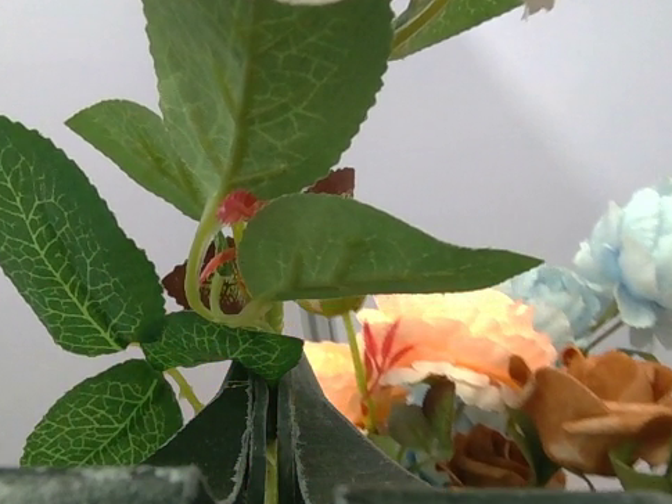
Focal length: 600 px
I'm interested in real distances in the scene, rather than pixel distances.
Input: Measure the straight-line distance from pixel (257,240) to pixel (204,191).
Output: 15 millimetres
Input: What's the camera's distance to pixel (446,209)?
Output: 573 millimetres
Input: Camera distance of pixel (257,240)?
Output: 100 millimetres
Input: Of the two, pixel (204,191) and pixel (20,339), which is closest to the camera?
Output: pixel (204,191)
